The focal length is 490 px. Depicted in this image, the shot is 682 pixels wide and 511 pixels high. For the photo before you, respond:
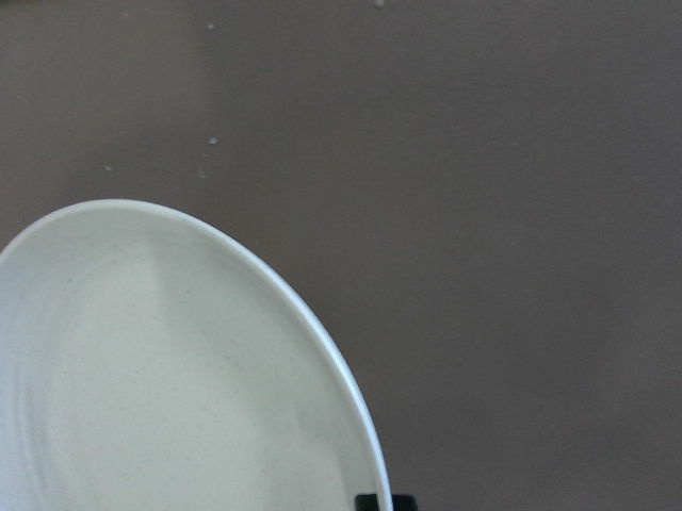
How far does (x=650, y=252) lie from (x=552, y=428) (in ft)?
0.272

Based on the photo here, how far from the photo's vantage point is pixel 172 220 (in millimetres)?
193

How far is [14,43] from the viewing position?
0.840 ft

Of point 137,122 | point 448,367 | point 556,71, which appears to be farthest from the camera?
point 137,122

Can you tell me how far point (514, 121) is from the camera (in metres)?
0.198

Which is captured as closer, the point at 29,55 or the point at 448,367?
the point at 448,367

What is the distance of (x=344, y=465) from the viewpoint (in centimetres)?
17.9

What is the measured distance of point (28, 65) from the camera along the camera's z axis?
256 mm

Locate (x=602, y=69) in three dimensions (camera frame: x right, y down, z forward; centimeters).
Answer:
(9.9, -7.0, 18.7)

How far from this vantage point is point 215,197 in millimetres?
238

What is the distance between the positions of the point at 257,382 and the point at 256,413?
0.013 m

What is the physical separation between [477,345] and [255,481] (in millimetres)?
108

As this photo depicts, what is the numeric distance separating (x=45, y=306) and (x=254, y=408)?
0.106 m

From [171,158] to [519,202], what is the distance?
6.43 inches

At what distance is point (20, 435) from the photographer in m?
0.232

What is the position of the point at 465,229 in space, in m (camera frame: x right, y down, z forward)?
(0.052, -0.010, 0.209)

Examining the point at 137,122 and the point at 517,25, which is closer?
the point at 517,25

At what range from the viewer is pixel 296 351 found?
0.616 ft

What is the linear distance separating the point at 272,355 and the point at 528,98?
143 millimetres

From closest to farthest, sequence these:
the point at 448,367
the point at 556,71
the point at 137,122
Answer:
the point at 556,71 → the point at 448,367 → the point at 137,122

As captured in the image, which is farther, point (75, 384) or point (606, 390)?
point (75, 384)

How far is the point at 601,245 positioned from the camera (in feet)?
0.642

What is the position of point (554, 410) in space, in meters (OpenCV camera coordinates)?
(0.090, 0.066, 0.209)
